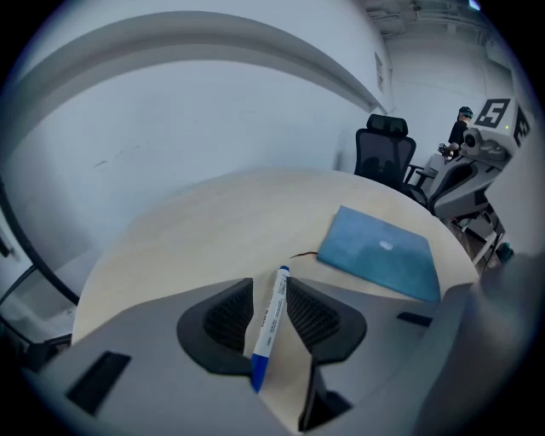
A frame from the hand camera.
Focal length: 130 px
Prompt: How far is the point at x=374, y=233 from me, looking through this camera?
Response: About 230 millimeters.

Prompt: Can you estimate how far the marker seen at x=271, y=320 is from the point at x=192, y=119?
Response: About 736 millimeters.

